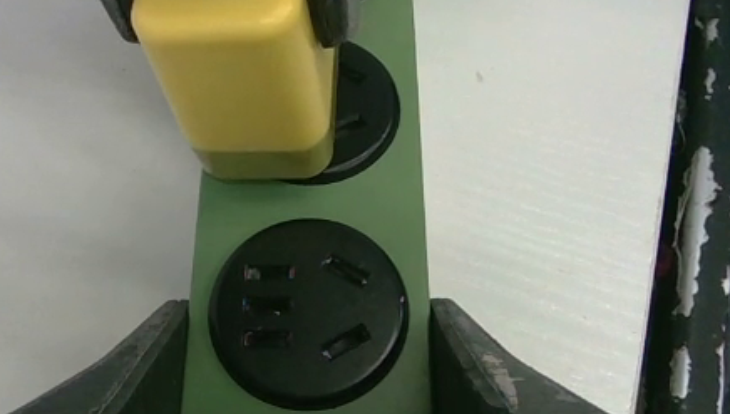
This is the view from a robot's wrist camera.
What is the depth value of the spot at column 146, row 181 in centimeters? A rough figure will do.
18

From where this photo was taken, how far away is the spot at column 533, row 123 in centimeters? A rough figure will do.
19

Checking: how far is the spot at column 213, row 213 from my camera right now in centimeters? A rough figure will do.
14

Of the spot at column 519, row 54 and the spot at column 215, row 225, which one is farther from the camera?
spot at column 519, row 54

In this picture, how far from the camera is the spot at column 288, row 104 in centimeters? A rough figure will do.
12

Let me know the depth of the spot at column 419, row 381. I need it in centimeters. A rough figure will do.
13

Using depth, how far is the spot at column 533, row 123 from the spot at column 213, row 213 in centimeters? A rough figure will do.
9

